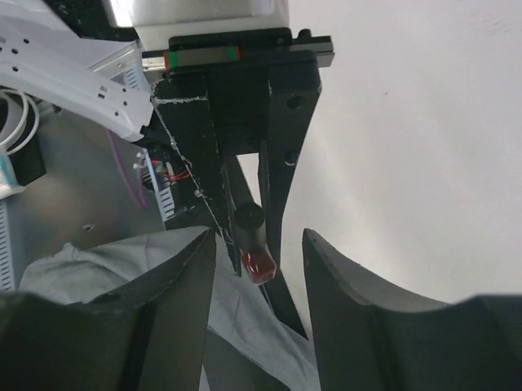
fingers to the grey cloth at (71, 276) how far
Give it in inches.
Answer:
17.3
